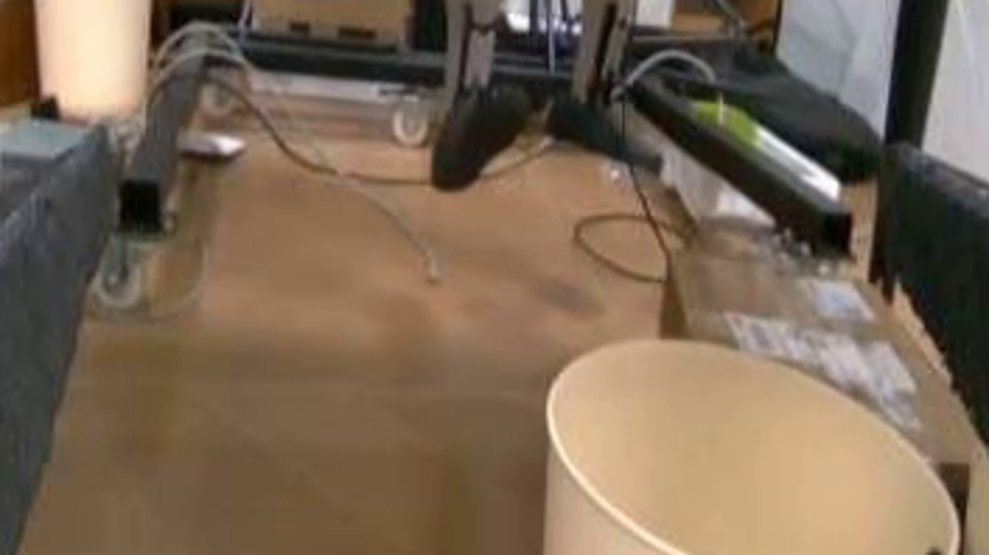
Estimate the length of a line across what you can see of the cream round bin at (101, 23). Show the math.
Actual size ≈ 21.8 cm
Opposite edges: (37, 23), (149, 23)
Size in pixels = 149 - 37 = 112 px
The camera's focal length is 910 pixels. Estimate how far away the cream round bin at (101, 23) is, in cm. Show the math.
Distance from the camera = focal length × actual size / size in pixels = 910 × 21.8 / 112 = 177.1 cm
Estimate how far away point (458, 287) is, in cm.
139.9
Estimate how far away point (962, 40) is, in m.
1.761
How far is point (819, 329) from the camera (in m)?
0.821
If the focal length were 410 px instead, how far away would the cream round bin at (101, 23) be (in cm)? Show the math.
Distance from the camera = focal length × actual size / size in pixels = 410 × 21.8 / 112 = 79.8 cm
